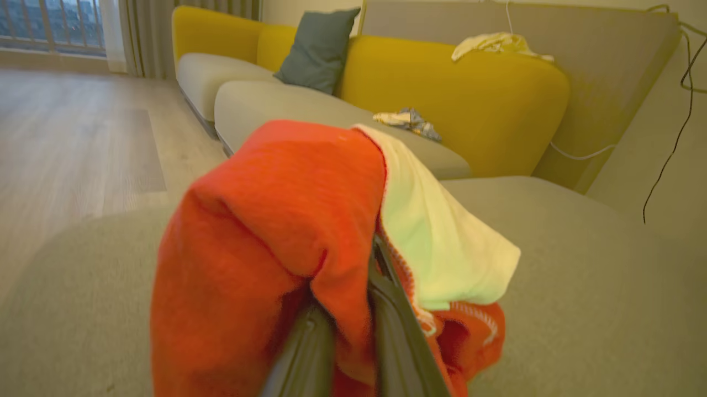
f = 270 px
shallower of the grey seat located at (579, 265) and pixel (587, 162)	grey seat located at (579, 265)
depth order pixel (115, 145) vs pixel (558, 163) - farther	pixel (115, 145)
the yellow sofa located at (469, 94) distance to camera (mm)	939
